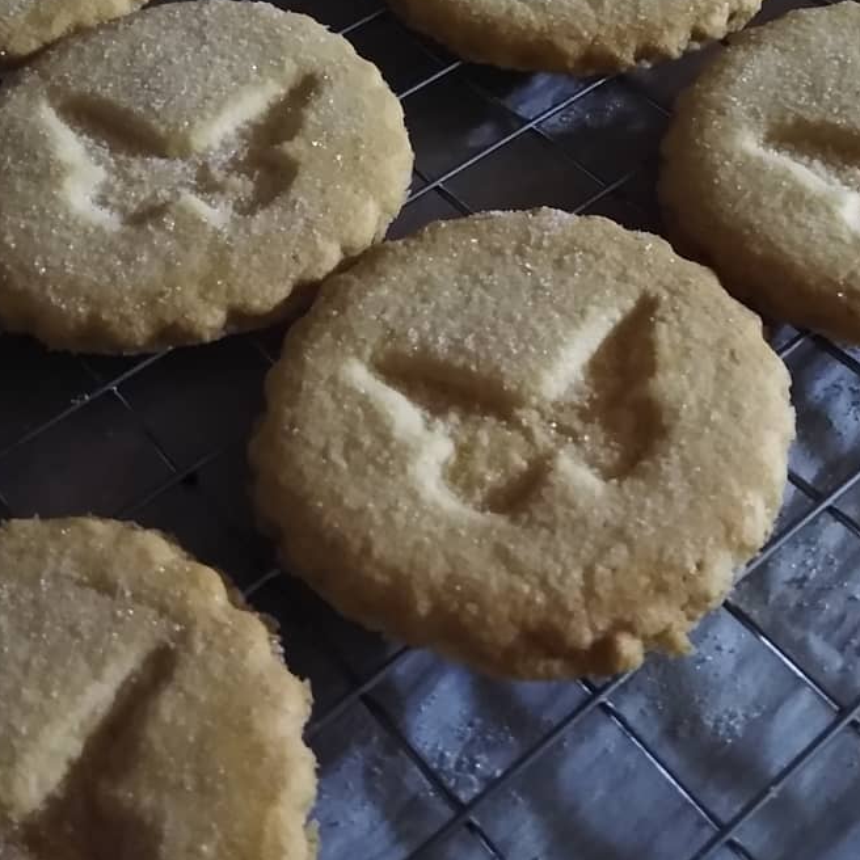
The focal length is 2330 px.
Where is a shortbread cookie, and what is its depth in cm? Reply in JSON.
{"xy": [523, 443], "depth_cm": 27.9}
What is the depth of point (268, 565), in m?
0.283
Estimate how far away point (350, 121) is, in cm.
31.1
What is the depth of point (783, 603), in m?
0.281
